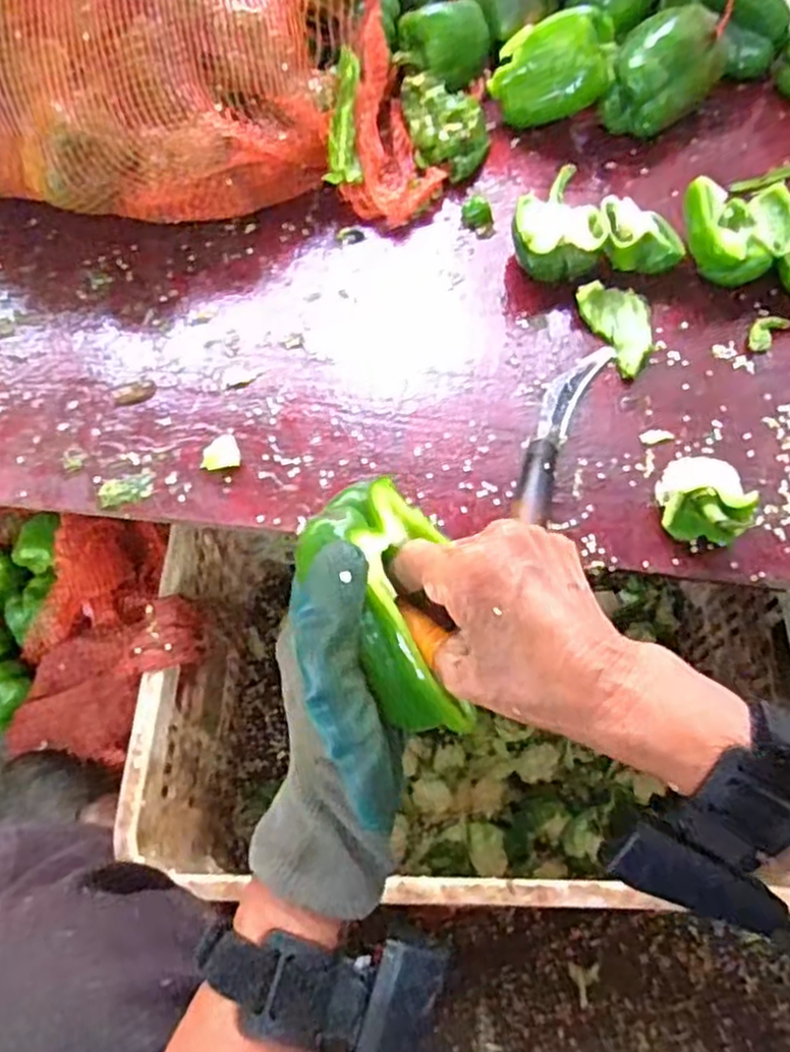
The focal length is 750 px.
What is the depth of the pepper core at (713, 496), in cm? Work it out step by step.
Edge pixels: (655, 499), (758, 499)
Actual size ≈ 7.2 cm
Apparent size = 758 - 655 = 103 px
Depth = focal length * actual size / apparent size = 750 * 7.2 / 103 = 52.4 cm
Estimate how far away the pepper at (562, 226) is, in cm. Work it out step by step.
Edge pixels: (528, 193), (581, 279)
Actual size ≈ 8.6 cm
Apparent size = sqrt((581 - 528)^2 + (279 - 193)^2) = 101 px
Depth = focal length * actual size / apparent size = 750 * 8.6 / 101 = 63.9 cm
